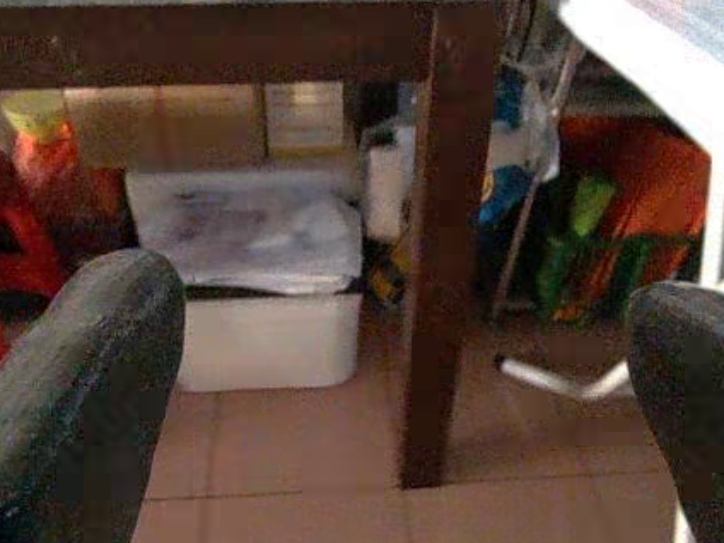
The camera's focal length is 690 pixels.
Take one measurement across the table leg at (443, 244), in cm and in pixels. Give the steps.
True size ≈ 6.4 cm
Opposite edges: (414, 241), (473, 248)
Apparent size = sqrt((473 - 414)^2 + (248 - 241)^2) = 59 px
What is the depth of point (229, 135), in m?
1.124
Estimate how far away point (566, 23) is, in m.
0.599
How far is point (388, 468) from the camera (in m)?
1.027
